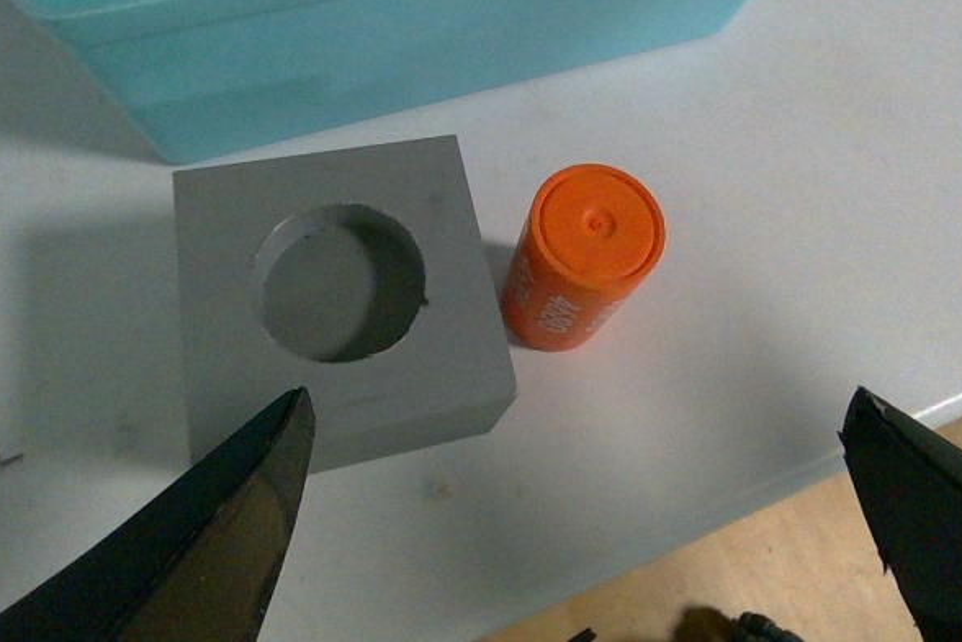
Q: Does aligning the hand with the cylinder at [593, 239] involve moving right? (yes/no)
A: yes
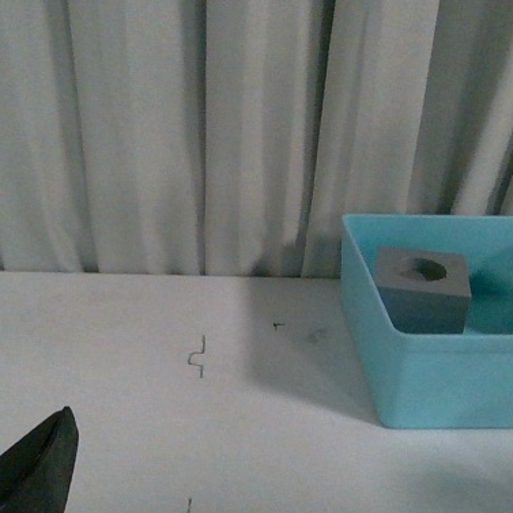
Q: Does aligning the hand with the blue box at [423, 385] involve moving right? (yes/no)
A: yes
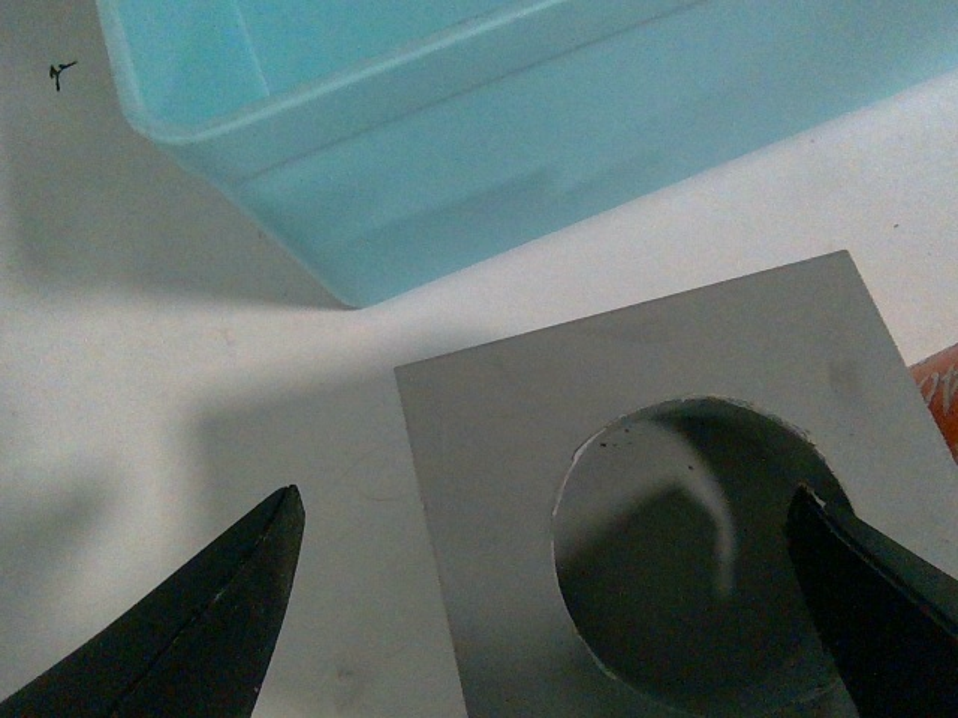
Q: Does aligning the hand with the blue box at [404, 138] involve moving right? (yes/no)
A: no
